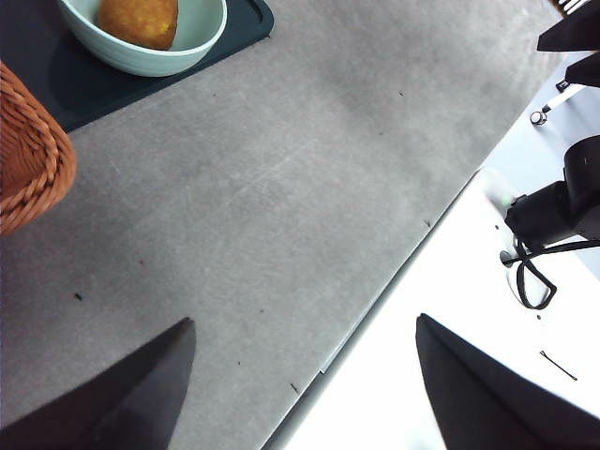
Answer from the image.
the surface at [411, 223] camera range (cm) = 42.7
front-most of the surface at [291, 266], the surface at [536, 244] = surface at [291, 266]
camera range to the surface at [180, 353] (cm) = 10.9
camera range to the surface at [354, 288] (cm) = 36.7
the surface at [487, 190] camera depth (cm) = 50.4
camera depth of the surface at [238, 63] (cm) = 39.6
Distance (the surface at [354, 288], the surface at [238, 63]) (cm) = 23.2
